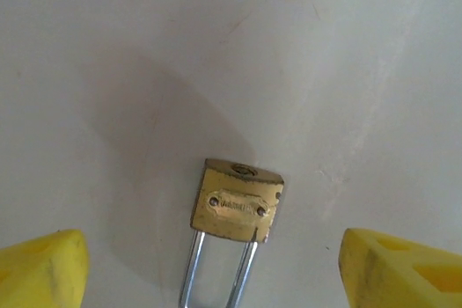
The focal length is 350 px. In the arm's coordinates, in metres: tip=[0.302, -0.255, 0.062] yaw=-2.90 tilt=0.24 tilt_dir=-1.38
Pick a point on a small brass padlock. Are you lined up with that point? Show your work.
Small brass padlock: pixel (236, 207)
Going straight down, the gripper lands at: (212, 199)
Error right in the picture: about 0.008 m
Error up in the picture: about -0.003 m
Picture right, in the arm's axes = (cos(yaw), sin(yaw)) = (cos(-2.90), sin(-2.90)) = (-0.971, -0.239)
Picture up, in the arm's axes = (-sin(yaw), cos(yaw)) = (0.239, -0.971)
Move = error right * picture right + error up * picture up = 0.008 * (-0.971, -0.239) + (-0.003) * (0.239, -0.971) = (-0.008, 0.001) m
Target = tip + move = (0.302, -0.255) + (-0.008, 0.001) = (0.294, -0.254) m
Length of the move = sqrt((-0.008)^2 + 0.001^2) = 0.008 m
Lined up (within 0.02 m)? 0.008 < 0.02, so yes
